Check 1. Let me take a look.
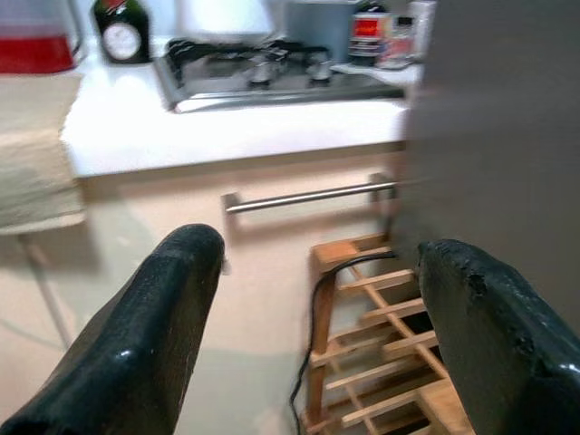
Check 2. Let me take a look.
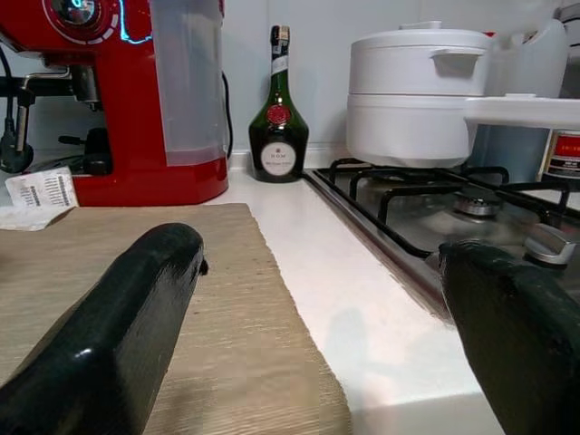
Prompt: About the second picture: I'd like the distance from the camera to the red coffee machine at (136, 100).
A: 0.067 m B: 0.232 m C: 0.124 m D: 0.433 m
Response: D: 0.433 m

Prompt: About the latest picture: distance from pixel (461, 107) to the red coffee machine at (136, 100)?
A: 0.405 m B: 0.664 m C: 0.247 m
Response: A: 0.405 m

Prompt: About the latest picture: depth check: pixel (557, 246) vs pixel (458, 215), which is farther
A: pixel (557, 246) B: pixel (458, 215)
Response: B: pixel (458, 215)

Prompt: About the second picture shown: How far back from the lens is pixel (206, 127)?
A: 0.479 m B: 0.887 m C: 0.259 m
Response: A: 0.479 m

